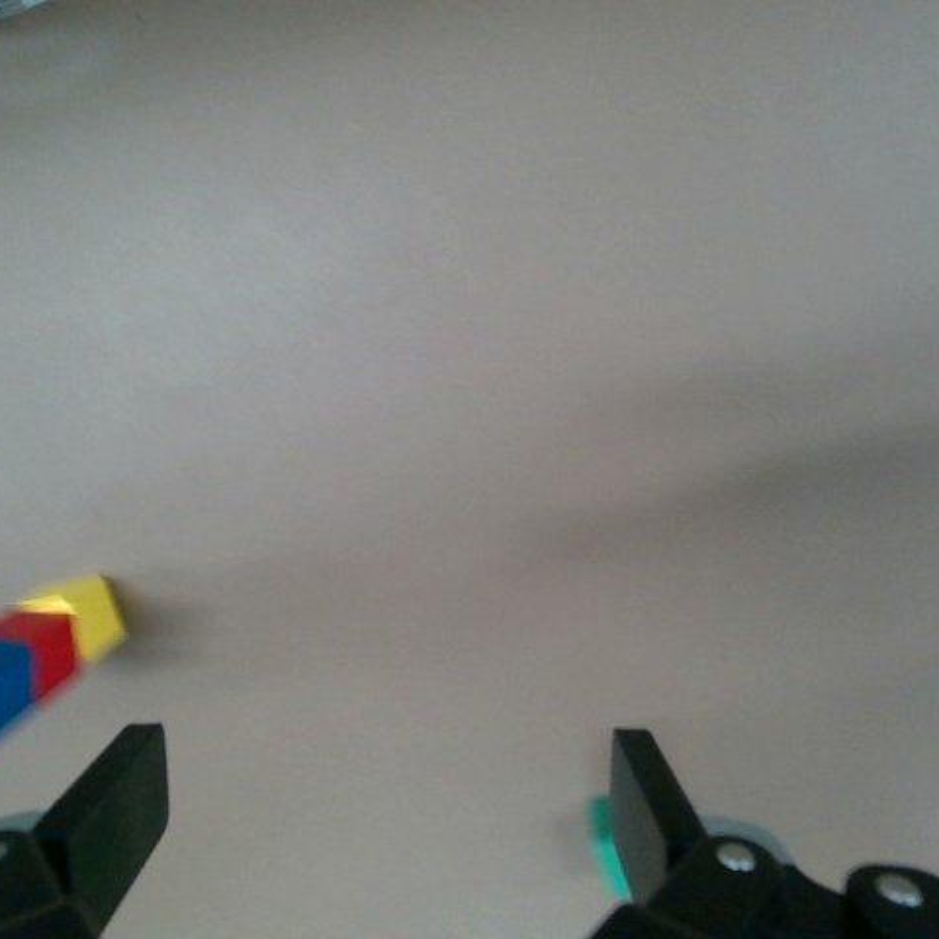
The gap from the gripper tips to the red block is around 428 mm.
